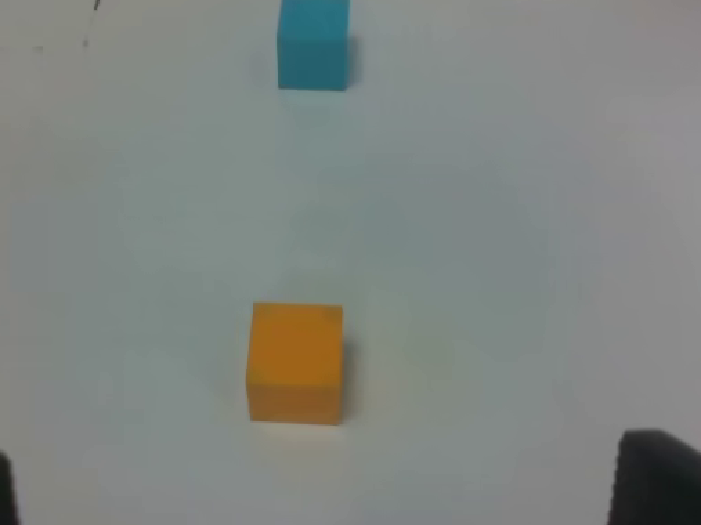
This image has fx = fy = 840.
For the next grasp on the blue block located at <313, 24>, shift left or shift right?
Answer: right
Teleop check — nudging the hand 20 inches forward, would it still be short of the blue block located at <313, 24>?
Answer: no
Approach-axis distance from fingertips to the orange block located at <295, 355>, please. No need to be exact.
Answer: about 0.22 metres
